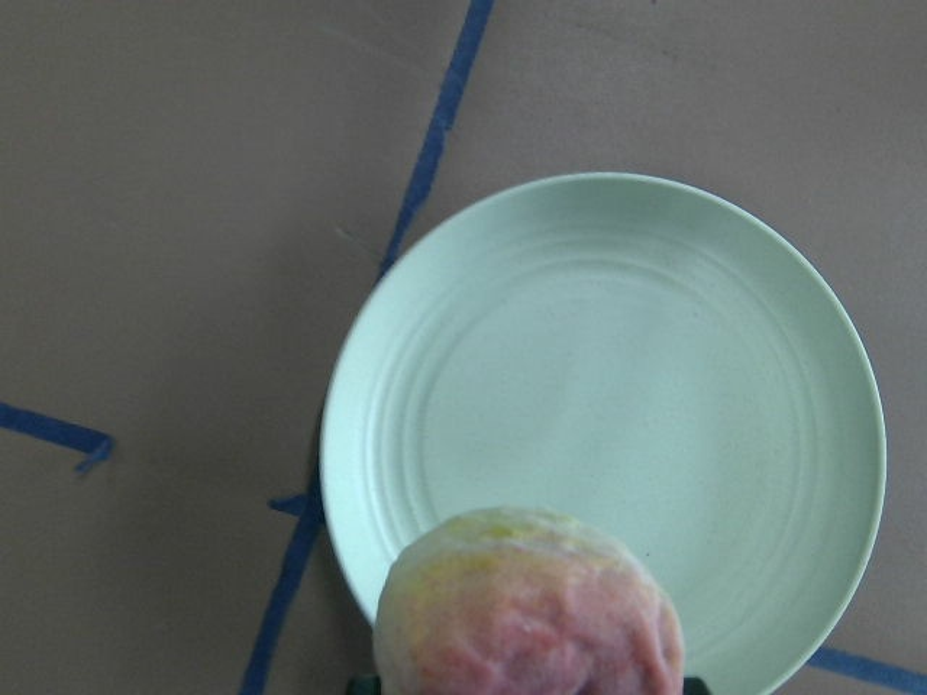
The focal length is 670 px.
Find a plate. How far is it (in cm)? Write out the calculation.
Position in the image: (603, 348)
Edge pixels: (337, 361), (884, 478)
Span in the image = sqrt((884 - 337)^2 + (478 - 361)^2) = 559 px
Real span: about 22.8 cm
Depth = focal length * real span / span in the image = 670 * 22.8 / 559 = 27.3 cm
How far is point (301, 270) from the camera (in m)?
0.296
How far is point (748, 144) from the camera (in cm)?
31.1
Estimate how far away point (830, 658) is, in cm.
29.6
